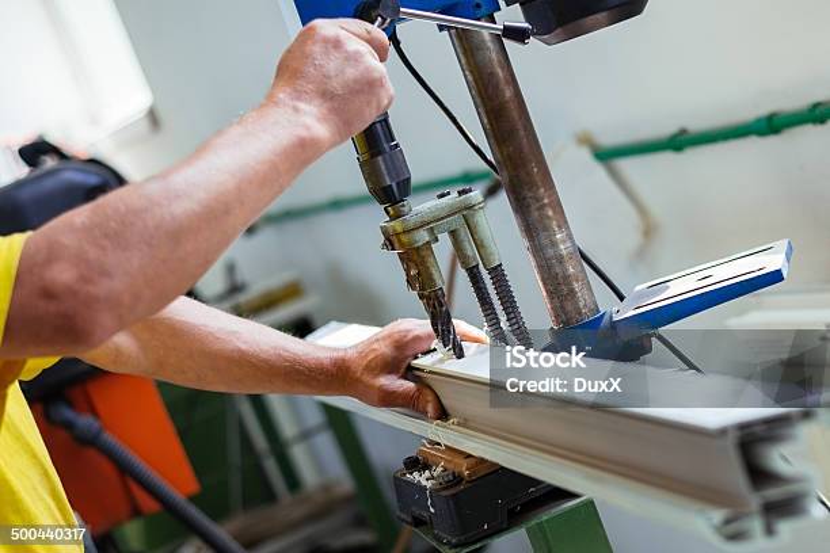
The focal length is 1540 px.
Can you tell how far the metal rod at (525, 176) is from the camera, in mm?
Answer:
1514 mm
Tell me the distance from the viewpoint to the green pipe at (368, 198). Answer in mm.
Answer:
2604 mm
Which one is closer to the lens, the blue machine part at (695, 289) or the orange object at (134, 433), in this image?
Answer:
The blue machine part
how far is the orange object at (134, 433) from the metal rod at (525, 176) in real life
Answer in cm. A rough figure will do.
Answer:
127 cm
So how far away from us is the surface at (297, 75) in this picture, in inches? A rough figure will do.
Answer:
53 in
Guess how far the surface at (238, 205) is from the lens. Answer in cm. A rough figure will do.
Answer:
130 cm
